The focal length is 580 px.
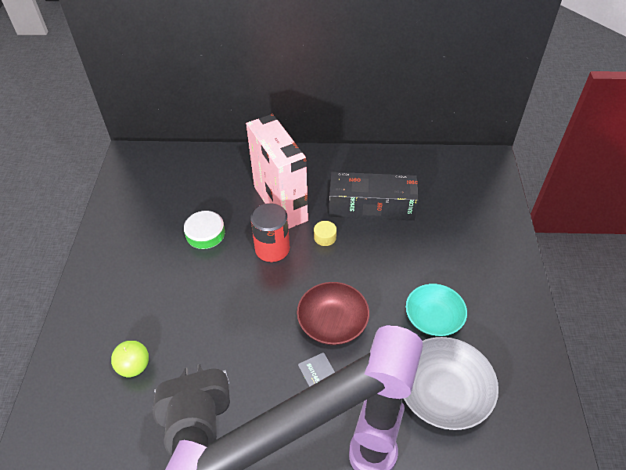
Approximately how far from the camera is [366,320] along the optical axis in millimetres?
1096

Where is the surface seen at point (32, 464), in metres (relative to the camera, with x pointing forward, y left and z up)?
(0.971, 0.467, -0.382)

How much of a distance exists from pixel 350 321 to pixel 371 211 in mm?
271

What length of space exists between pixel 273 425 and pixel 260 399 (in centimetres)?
36.6

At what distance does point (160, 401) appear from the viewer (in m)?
0.83

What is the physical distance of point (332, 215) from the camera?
130.2 centimetres

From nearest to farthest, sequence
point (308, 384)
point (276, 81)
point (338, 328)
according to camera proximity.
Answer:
point (308, 384) < point (338, 328) < point (276, 81)

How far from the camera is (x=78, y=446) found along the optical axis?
989 millimetres

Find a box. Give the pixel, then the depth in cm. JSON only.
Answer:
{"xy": [278, 168], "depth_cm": 113.2}

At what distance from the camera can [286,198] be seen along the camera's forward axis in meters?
1.21

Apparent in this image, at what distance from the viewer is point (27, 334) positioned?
2.21m

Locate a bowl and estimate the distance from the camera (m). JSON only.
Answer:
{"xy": [436, 309], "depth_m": 1.145}

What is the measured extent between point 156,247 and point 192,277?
0.12m

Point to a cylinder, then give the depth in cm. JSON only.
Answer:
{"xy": [325, 233], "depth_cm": 124.1}

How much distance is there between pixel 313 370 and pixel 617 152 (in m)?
1.61

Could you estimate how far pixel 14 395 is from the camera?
2.05 metres

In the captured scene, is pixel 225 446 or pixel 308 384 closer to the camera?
pixel 225 446

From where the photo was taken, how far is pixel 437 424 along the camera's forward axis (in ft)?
3.17

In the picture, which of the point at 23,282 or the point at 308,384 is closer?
the point at 308,384

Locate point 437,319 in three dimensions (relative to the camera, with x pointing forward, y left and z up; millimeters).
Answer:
(1132, -241, -163)
